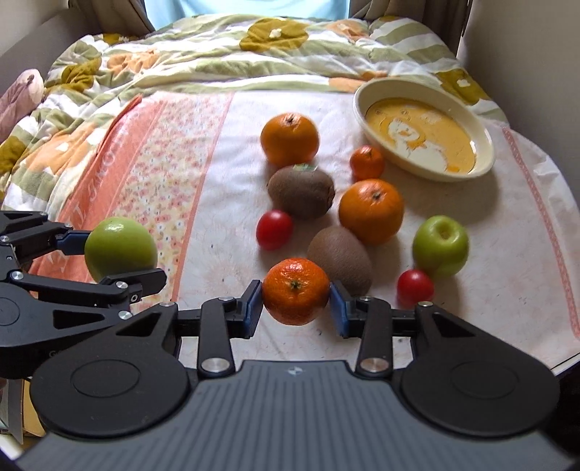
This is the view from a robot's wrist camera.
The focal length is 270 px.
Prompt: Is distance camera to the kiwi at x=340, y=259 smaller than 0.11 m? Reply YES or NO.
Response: NO

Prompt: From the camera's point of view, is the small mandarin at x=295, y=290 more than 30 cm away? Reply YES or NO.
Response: NO

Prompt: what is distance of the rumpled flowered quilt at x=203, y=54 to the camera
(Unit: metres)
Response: 0.793 m, roughly.

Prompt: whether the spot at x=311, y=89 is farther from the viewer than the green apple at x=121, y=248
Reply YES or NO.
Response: YES

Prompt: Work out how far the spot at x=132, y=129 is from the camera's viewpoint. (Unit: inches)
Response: Close to 13.2 in.

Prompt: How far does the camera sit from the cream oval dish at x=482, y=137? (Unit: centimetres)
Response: Roughly 29.4 cm from the viewpoint.

